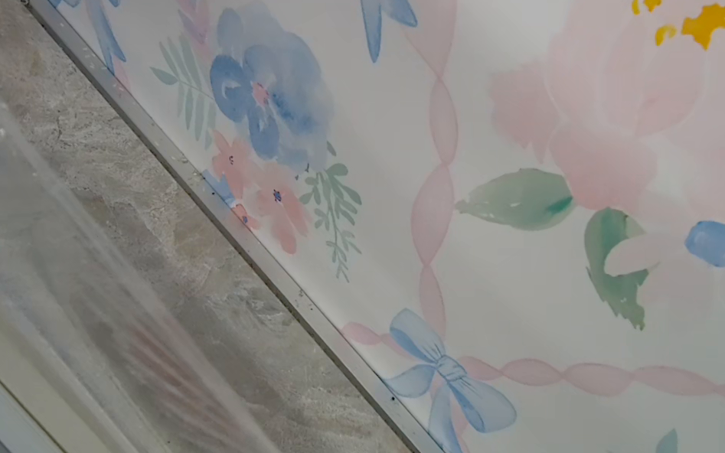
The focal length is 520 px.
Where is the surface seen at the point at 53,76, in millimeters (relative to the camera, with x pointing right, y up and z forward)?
(-336, 152, 570)

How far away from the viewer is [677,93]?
11.83 inches

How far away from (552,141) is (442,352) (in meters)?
0.23

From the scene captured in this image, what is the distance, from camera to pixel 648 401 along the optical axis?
0.39 meters

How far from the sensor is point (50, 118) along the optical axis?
1.774 feet

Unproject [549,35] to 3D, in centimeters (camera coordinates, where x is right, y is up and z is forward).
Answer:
(11.8, 11.3, 32.8)

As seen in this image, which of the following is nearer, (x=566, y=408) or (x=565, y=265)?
(x=565, y=265)

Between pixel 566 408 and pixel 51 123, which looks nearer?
pixel 566 408

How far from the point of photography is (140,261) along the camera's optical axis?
0.50m

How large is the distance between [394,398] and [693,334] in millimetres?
301

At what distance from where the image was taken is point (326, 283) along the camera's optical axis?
55.7 centimetres

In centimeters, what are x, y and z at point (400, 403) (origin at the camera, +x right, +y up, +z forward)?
(4.0, -18.0, 55.4)

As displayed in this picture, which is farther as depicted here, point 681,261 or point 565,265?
point 565,265

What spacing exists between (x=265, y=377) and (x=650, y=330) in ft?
1.10

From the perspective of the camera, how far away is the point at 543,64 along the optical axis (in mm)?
338

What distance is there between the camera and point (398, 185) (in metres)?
0.45

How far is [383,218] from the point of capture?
18.65 inches

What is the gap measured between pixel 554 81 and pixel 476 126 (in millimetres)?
65

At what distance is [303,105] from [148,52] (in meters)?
0.21

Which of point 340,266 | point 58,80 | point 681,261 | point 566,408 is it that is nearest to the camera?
point 681,261

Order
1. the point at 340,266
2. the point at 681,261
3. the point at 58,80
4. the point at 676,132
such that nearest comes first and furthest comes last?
the point at 676,132 → the point at 681,261 → the point at 340,266 → the point at 58,80

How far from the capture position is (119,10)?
0.56 m

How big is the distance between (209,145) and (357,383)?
0.29 meters
